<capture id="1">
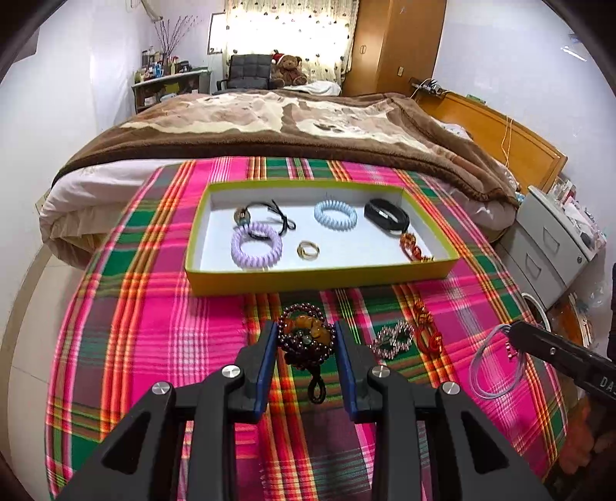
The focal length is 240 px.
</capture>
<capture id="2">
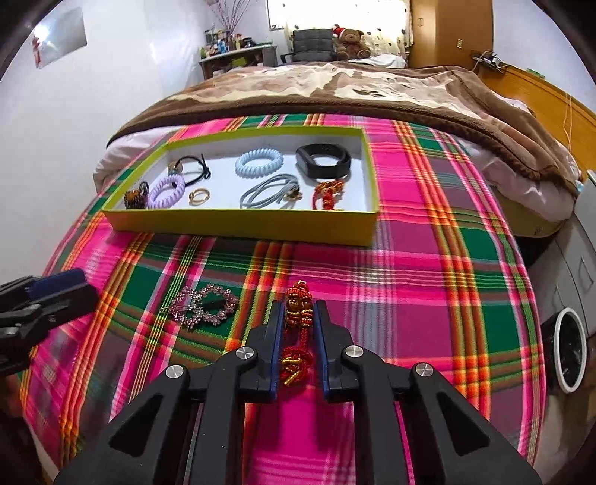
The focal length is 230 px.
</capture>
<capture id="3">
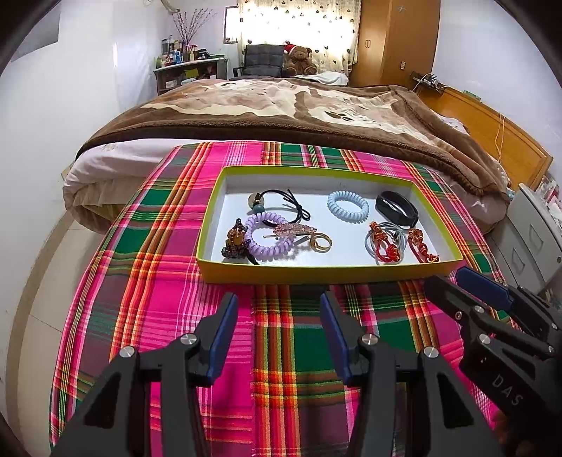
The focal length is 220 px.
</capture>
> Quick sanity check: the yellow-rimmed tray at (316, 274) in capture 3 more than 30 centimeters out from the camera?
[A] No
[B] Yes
[A]
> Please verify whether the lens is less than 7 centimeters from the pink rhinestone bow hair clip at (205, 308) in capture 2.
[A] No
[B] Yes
[A]
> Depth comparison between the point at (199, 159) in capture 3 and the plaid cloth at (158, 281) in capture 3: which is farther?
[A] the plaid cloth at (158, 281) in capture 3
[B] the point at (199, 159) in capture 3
[B]
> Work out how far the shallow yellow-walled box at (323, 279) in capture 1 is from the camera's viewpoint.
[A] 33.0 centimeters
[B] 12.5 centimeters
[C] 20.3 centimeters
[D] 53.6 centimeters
[C]
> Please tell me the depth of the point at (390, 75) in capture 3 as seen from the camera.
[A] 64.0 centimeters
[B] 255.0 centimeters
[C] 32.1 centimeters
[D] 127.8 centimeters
[D]
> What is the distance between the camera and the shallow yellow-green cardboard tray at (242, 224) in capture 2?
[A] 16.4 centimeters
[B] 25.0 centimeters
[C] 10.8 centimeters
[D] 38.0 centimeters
[A]
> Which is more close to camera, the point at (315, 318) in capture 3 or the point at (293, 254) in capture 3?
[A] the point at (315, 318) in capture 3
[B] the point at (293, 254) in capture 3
[A]
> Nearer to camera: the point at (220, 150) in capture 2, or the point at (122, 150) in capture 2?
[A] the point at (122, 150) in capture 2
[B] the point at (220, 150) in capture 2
[B]
